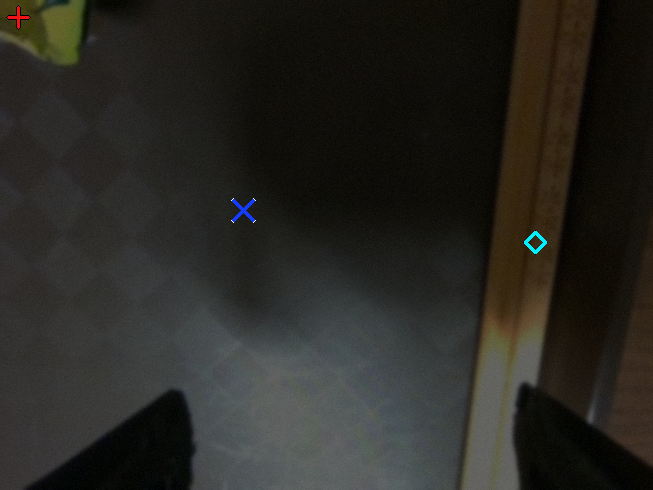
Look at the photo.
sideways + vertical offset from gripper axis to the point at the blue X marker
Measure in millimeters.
left: 25 mm, up: 31 mm
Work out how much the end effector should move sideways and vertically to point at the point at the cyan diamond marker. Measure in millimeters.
right: 46 mm, up: 26 mm
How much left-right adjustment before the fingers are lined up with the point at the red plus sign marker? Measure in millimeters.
left: 64 mm
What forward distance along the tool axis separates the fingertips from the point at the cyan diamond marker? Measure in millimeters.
35 mm
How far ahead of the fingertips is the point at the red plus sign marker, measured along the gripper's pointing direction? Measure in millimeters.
34 mm
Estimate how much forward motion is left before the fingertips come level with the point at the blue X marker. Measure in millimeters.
41 mm
